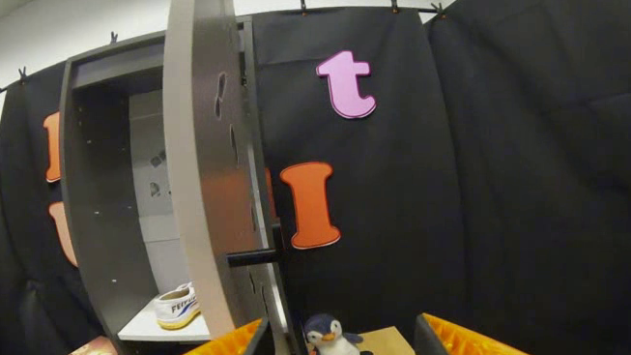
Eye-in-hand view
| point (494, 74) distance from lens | 85.9 centimeters. |
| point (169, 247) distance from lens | 78.8 centimeters. |
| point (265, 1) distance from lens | 112.4 centimeters. |
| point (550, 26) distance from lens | 60.0 centimeters. |
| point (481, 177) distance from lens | 97.9 centimeters. |
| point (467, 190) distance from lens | 104.9 centimeters. |
